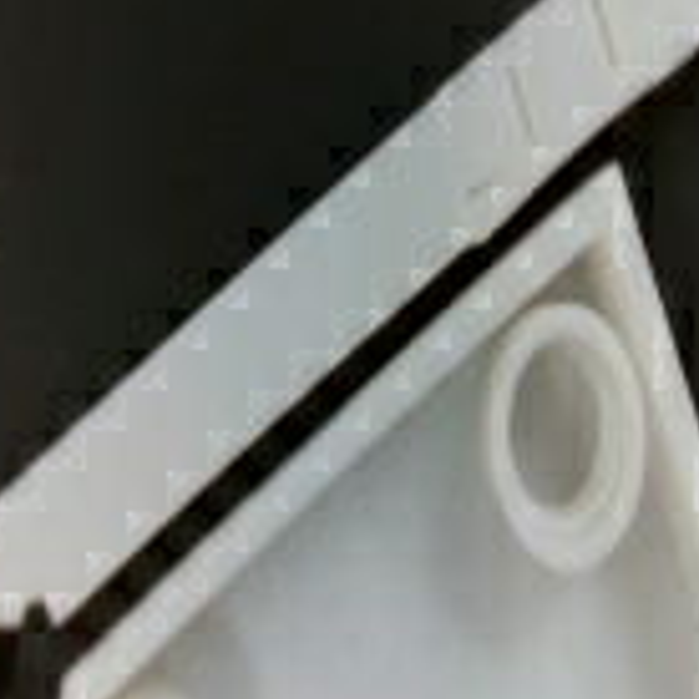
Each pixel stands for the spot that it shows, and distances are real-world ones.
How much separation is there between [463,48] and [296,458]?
7.5 cm

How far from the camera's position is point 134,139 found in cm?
21.2

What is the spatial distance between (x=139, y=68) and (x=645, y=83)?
0.417 feet

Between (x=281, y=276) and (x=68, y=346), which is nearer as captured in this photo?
(x=281, y=276)

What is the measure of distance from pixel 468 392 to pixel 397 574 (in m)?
0.032

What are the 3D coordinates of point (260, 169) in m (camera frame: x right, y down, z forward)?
(-0.023, -0.027, 0.210)

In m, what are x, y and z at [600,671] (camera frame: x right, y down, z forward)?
(0.063, 0.045, 0.205)

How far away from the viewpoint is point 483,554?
0.675 feet

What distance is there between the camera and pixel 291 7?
209mm

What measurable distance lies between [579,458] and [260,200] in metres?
0.090

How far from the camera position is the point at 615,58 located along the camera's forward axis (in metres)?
0.178

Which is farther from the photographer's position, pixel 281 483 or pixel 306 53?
pixel 306 53

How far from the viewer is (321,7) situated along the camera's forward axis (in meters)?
0.209

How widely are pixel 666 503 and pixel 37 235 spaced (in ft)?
0.544

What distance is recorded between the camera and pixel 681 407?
17.9cm

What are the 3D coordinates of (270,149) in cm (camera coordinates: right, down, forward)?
(-2.1, -3.0, 21.0)

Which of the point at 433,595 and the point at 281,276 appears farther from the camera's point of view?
the point at 433,595

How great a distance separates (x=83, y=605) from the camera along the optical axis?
189mm

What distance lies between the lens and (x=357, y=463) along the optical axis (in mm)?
207

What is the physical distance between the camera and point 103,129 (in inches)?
8.34

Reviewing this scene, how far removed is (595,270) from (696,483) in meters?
0.034
